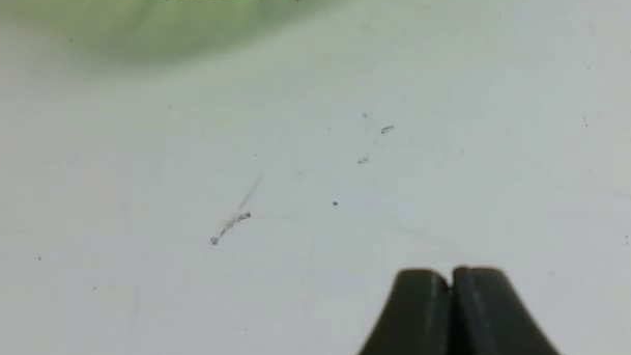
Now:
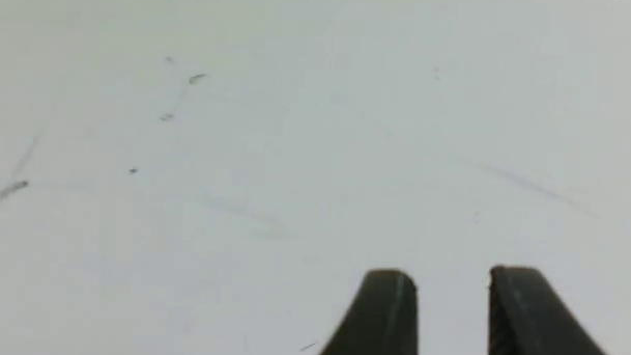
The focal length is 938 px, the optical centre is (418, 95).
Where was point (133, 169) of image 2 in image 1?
[329, 204]
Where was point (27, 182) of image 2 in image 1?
[250, 213]
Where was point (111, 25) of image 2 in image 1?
[317, 90]
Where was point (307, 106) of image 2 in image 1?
[474, 150]
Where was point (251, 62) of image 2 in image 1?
[428, 116]
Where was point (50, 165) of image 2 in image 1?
[262, 202]
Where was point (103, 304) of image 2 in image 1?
[300, 319]
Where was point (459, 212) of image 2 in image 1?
[606, 236]
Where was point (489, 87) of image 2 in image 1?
[628, 131]
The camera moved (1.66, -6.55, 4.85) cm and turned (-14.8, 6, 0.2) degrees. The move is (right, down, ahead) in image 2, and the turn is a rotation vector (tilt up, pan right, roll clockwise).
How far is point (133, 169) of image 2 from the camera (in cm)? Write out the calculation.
Same point in image 1: (329, 204)
Lens distortion: small
With the camera's turn undone = (329, 204) rotated by (14.8, -6, -0.2) degrees = (227, -40)
Parallax in y = -40 - 169 = -209 px
Pixels from centre = -40 - 95 = -135 px
Depth = (focal length × move down - pixels from centre × move ahead) / parallax = (938 × (-6.55) - (-135) × 4.85) / (-209) = (-6143.9 - (-654.75)) / (-209) = -5489.15 / (-209) = 26.3 cm
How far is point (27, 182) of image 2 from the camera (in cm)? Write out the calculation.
Same point in image 1: (250, 213)
Lens distortion: small
With the camera's turn undone = (250, 213) rotated by (14.8, -6, -0.2) degrees = (146, -30)
Parallax in y = -30 - 182 = -212 px
Pixels from centre = -30 - 95 = -125 px
Depth = (focal length × move down - pixels from centre × move ahead) / parallax = (938 × (-6.55) - (-125) × 4.85) / (-212) = (-6143.9 - (-606.25)) / (-212) = -5537.65 / (-212) = 26.1 cm
